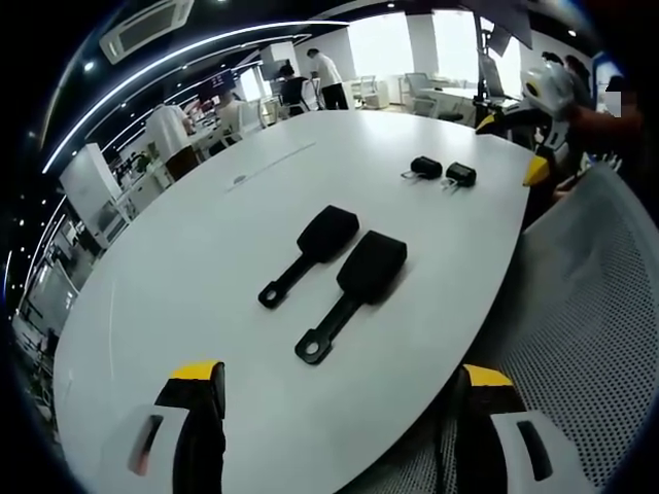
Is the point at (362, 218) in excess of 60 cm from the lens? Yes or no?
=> No
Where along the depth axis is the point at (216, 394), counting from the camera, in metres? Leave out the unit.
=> 0.072
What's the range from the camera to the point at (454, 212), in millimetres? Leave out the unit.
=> 283
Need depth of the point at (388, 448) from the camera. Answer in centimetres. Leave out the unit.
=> 12.8
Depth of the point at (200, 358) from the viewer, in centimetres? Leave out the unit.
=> 20.5
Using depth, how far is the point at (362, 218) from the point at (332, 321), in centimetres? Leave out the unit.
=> 15.9
